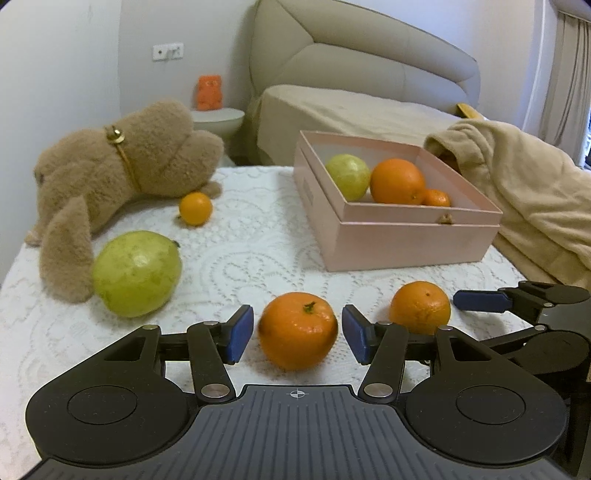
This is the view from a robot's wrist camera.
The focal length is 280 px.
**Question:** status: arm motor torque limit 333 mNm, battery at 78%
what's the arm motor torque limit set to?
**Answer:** 333 mNm

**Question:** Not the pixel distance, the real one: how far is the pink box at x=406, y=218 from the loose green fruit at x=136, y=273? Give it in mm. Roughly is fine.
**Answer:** 209

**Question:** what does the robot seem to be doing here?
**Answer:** picking up a piece of fruit

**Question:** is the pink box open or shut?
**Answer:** the pink box is open at the top.

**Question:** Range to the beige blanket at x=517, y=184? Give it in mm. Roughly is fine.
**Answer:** 289

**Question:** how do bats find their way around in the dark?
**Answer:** many bats use echolocation, making sounds and listening for the echoes.

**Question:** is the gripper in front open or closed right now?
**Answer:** open, with a gap around the fruit

